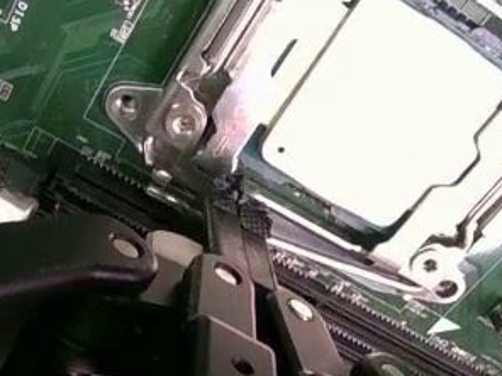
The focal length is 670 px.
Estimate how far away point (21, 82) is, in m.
0.15
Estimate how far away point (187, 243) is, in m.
0.13
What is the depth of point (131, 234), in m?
0.12
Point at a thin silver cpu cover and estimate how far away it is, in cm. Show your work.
Position in the image: (380, 126)
Edge pixels: (332, 204), (451, 30)
Size in the image = √((451 - 332)² + (204 - 30)²) = 211 px
Physical size ≈ 4.3 cm
Depth = focal length · physical size / size in the image = 670 · 4.3 / 211 = 13.7 cm
